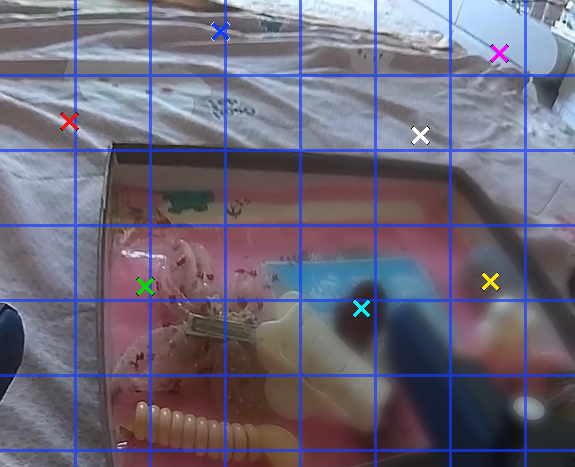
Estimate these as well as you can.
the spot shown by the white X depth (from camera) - 51.4 centimeters
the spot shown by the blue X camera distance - 58.5 centimeters
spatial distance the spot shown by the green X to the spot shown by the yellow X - 23.3 centimeters
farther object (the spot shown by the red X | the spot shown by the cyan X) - The spot shown by the red X
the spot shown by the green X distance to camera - 25.2 centimeters
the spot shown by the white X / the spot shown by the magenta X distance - 138.9 centimeters
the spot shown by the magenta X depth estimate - 158.2 centimeters
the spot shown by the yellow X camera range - 31.0 centimeters
